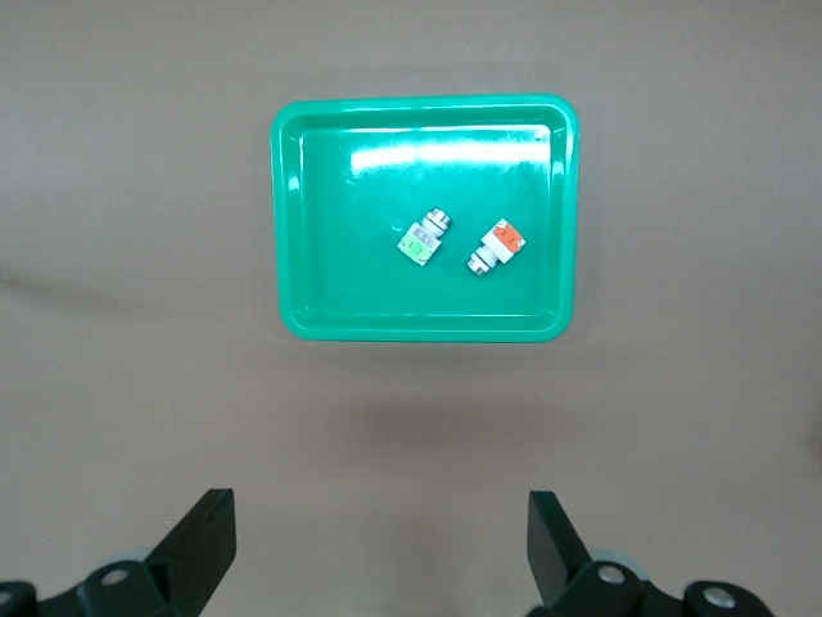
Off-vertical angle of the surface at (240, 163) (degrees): 90
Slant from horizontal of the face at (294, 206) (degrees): 61
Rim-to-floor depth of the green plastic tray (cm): 2.8
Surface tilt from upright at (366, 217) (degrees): 90
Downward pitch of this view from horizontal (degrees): 79
